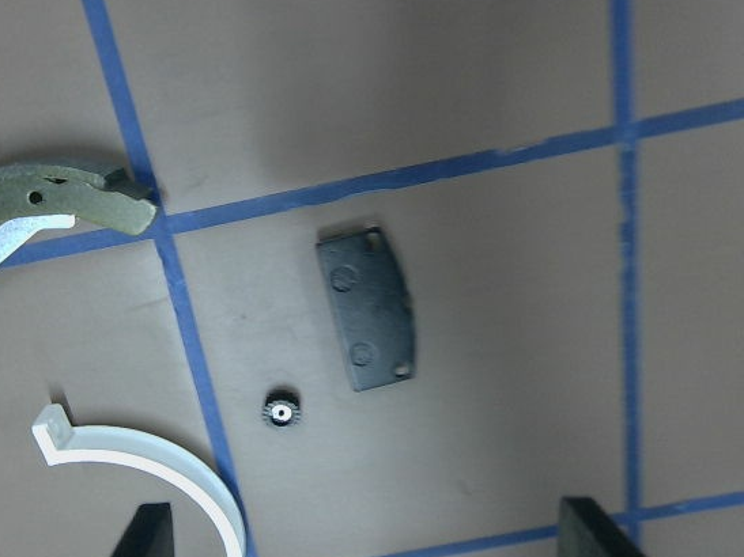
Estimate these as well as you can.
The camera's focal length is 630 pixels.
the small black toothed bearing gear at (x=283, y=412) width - 20 mm
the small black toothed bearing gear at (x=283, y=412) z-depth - 359 mm
